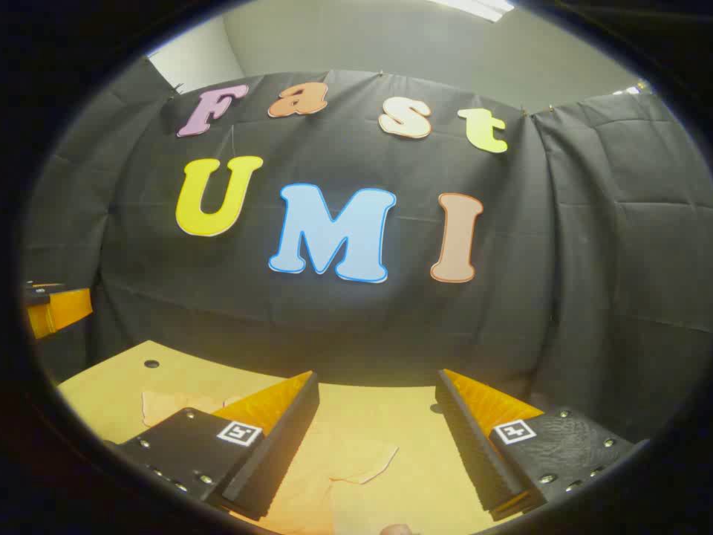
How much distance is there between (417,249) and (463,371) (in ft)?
1.575

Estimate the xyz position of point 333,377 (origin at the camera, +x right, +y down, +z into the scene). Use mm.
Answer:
(-77, 374, 646)

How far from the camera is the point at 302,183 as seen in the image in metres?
0.682

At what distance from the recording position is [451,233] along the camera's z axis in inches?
26.11

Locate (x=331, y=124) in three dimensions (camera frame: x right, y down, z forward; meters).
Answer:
(-0.100, -0.565, 0.685)

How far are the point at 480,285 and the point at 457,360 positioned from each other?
285mm

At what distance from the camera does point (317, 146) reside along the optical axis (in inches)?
26.94

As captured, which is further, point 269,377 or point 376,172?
point 376,172

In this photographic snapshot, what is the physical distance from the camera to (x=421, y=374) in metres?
0.653

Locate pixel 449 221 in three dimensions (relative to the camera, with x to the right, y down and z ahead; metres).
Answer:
(0.278, -0.158, 0.664)

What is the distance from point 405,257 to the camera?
2.206 feet

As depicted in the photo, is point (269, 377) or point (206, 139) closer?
point (269, 377)

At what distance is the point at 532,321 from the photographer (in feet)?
1.920

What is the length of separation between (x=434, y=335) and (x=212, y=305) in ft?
2.323

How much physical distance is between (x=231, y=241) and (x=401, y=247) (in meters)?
0.524

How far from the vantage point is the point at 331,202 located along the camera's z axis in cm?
68.1

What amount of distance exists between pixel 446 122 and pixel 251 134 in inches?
28.22

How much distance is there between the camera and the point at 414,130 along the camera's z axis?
0.677 metres

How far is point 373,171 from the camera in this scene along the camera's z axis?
0.683m

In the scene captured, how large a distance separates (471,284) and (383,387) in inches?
17.53

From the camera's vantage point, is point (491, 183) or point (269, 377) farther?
point (491, 183)
